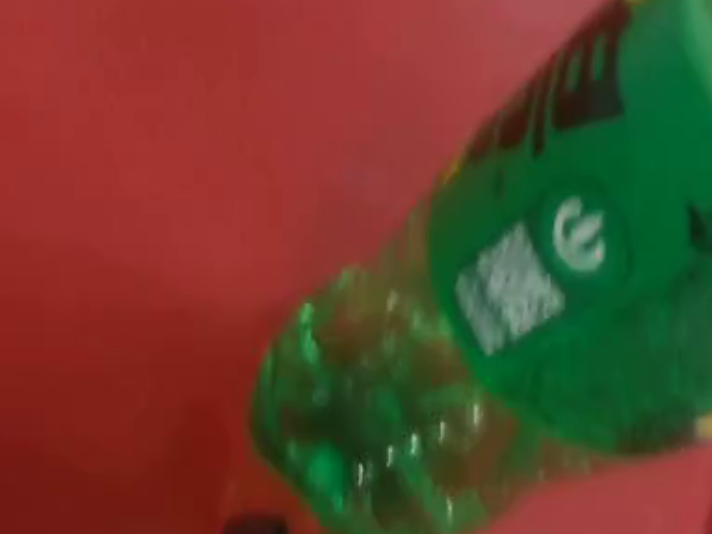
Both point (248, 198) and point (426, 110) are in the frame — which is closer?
point (248, 198)

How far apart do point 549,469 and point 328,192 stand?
0.119m

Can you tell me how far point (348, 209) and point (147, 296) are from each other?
0.060 meters

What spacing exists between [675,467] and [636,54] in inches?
7.52

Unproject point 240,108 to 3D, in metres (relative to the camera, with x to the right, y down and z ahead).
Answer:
(-0.030, -0.041, 0.292)

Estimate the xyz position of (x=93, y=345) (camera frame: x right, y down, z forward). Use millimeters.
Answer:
(-58, 17, 250)

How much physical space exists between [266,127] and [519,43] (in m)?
0.092

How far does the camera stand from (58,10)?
0.927ft

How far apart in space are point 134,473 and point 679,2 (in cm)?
16.0

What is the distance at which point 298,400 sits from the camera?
23.0 centimetres

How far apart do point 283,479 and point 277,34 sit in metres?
0.123

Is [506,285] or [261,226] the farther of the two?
[261,226]

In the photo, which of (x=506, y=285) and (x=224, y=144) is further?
(x=224, y=144)

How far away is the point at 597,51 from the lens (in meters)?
0.140

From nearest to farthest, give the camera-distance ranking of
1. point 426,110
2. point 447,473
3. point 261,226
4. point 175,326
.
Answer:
point 447,473
point 175,326
point 261,226
point 426,110

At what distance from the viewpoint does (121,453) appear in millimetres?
242

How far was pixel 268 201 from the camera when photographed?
28.4 centimetres

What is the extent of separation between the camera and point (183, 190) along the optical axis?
275 millimetres

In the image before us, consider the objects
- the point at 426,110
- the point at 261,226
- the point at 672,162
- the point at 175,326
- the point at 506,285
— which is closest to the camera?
the point at 672,162

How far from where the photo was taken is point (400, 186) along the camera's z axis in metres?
0.302

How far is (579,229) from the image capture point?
0.470ft

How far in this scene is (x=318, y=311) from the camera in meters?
0.228

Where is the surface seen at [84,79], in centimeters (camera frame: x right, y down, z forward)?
(-6.6, -4.6, 27.7)
